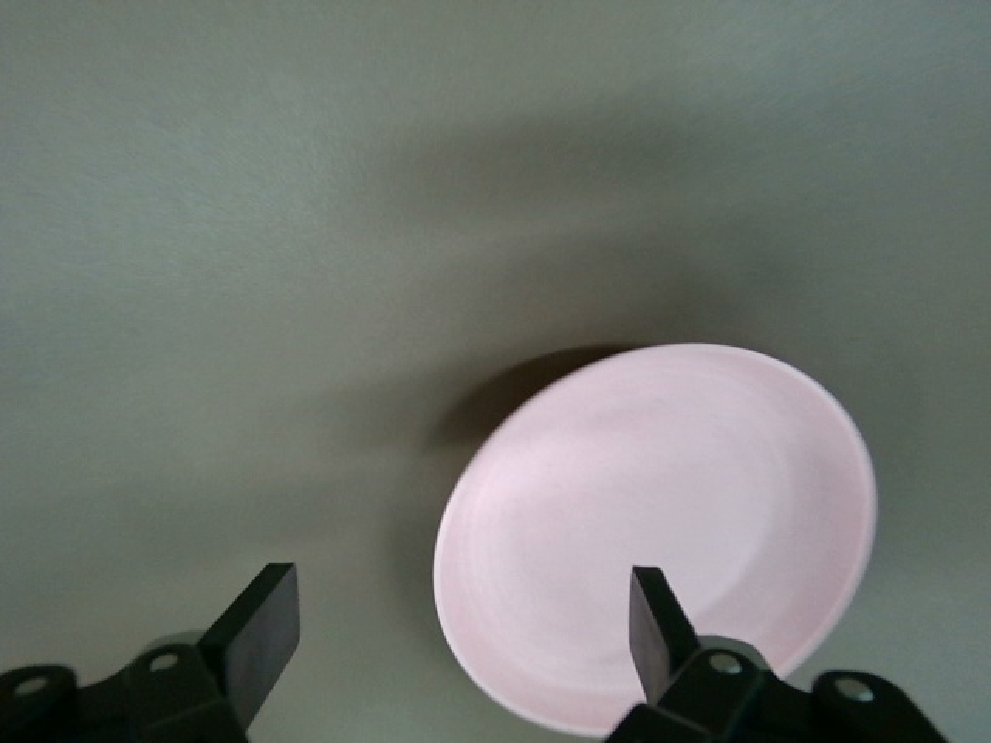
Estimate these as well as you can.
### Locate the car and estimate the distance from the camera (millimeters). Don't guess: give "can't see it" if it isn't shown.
can't see it

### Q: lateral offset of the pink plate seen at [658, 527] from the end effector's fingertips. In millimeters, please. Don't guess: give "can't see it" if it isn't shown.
right by 86 millimetres

